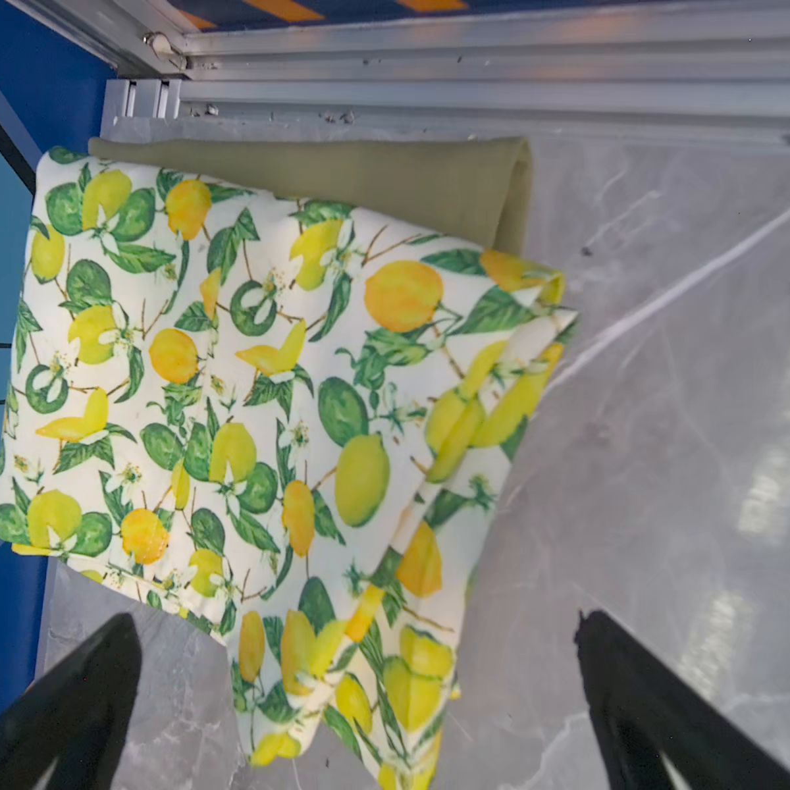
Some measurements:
the lemon skirt at (253,410) above/below tool axis (wrist cam):
up 6 mm
forward end effector travel left to the lemon skirt at (253,410):
83 mm
finger alignment to the olive-green skirt at (357,170):
left 2 mm; up 81 mm
the lemon skirt at (253,410) left-right relation to gripper:
left
forward reach from the gripper tips to the olive-green skirt at (357,170):
123 mm
